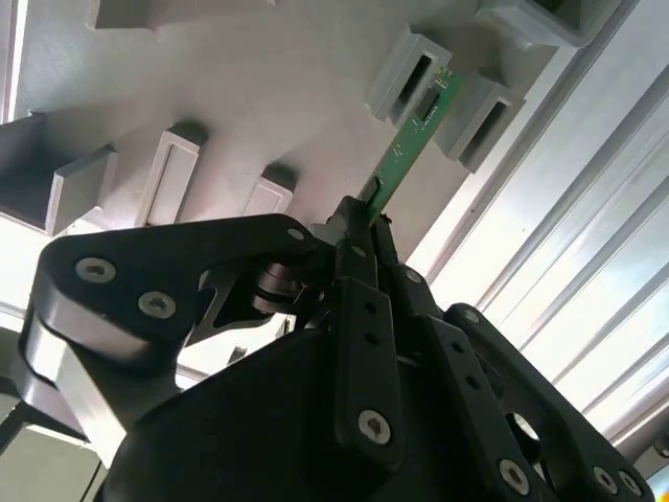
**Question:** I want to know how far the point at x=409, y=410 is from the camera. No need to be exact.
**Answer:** 8 centimetres

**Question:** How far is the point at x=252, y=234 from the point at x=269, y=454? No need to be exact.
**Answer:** 6 centimetres

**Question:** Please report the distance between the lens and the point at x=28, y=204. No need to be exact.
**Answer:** 19 centimetres

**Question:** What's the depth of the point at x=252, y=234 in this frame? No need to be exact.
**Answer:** 11 centimetres

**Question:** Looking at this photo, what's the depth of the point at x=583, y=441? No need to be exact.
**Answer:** 9 centimetres

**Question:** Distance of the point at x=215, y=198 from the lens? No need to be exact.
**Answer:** 21 centimetres

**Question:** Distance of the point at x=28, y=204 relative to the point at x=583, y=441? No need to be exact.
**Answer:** 22 centimetres

